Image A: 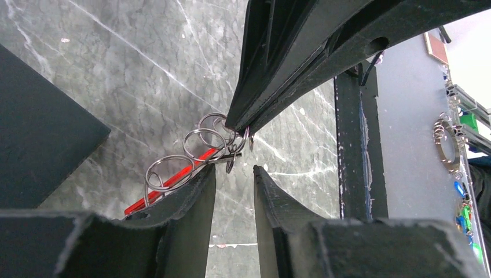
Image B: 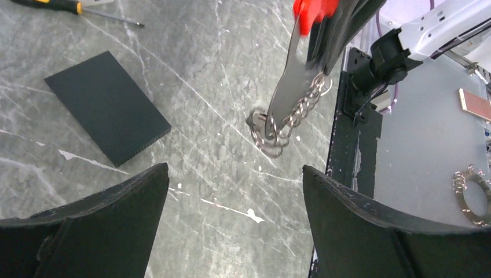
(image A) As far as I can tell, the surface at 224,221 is 251 millimetres from the camera.
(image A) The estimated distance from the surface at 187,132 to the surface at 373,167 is 319 millimetres.
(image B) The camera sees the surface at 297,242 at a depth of 432 millimetres.
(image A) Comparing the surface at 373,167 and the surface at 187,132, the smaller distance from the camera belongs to the surface at 187,132.
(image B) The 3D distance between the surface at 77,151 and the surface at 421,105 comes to 784 millimetres.
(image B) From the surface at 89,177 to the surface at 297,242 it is 347 millimetres.
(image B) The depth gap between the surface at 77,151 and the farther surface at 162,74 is 80 millimetres.
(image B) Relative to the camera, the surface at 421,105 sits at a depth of 661 millimetres.
